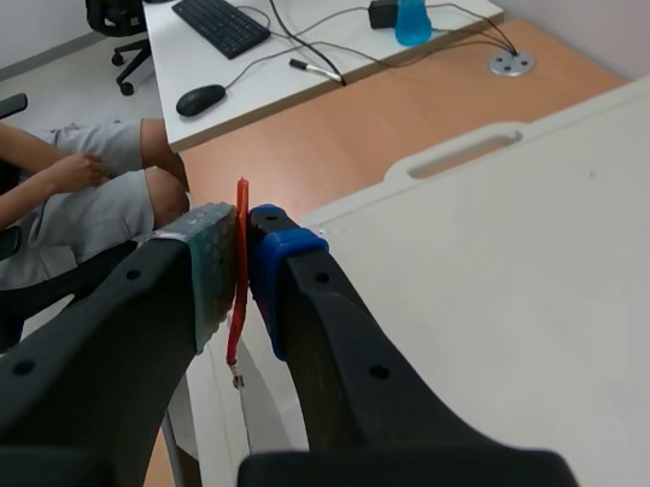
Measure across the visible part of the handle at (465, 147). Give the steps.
Actual size ~ 13.2 cm
Endpoints: (385, 179), (524, 125)
Apparent size = sqrt((524 - 385)**2 + (179 - 125)**2) = 149 px
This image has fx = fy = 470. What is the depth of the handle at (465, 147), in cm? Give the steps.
Depth = focal length * actual size / apparent size = 470 * 13.2 / 149 = 41.6 cm
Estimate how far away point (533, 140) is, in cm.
40.0
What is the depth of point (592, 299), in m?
0.305
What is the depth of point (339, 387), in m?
0.064
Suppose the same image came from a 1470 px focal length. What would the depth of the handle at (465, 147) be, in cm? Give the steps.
Depth = focal length * actual size / apparent size = 1470 * 13.2 / 149 = 130.2 cm
